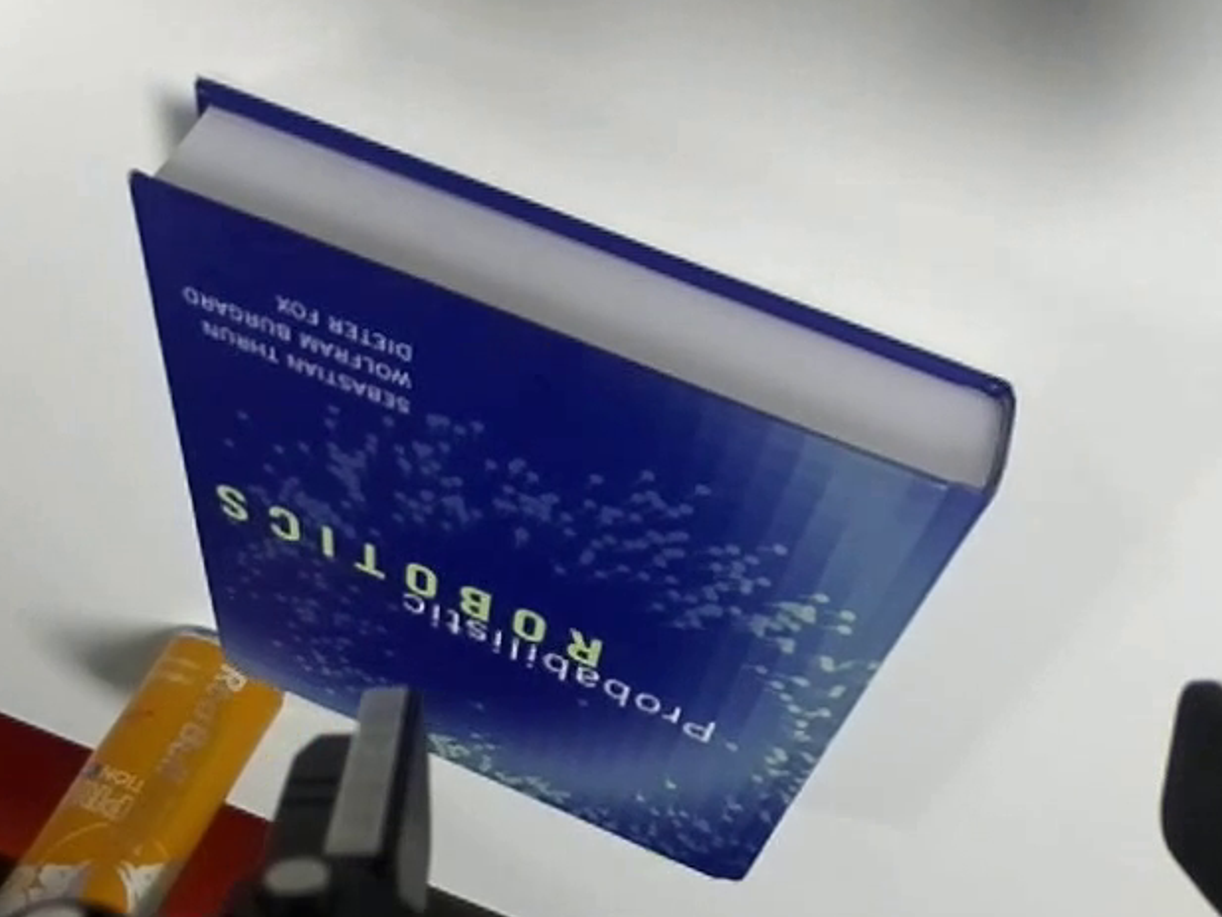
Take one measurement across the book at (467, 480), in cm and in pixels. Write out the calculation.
Real size ~ 20.1 cm
Edges: (165, 366), (893, 641)
Size in the image = sqrt((893 - 165)**2 + (641 - 366)**2) = 778 px
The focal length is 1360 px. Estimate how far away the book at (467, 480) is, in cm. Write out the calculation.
Distance from the camera = focal length * real size / size in the image = 1360 * 20.1 / 778 = 35.1 cm
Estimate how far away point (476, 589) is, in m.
0.39
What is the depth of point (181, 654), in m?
0.57
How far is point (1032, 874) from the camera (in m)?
0.45
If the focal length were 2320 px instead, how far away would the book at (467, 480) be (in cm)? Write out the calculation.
Distance from the camera = focal length * real size / size in the image = 2320 * 20.1 / 778 = 59.9 cm
